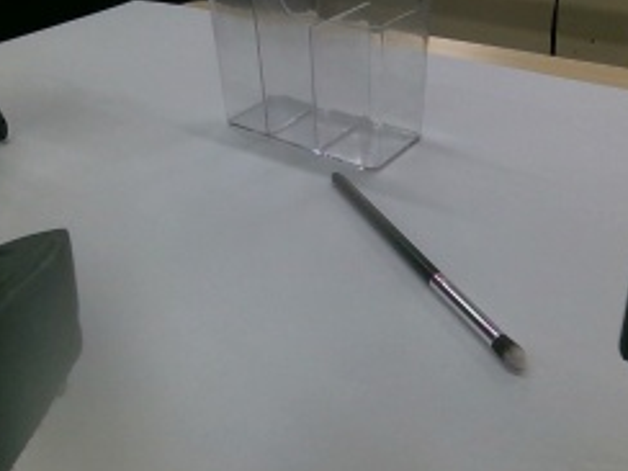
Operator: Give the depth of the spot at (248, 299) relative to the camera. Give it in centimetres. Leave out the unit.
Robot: 25
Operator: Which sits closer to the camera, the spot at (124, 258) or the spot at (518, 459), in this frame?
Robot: spot at (518, 459)
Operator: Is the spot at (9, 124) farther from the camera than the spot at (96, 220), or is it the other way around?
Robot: spot at (9, 124)
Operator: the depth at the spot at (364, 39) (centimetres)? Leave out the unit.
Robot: 28
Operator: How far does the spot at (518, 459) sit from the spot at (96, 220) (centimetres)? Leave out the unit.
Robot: 23
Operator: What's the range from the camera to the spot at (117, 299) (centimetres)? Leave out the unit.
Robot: 25
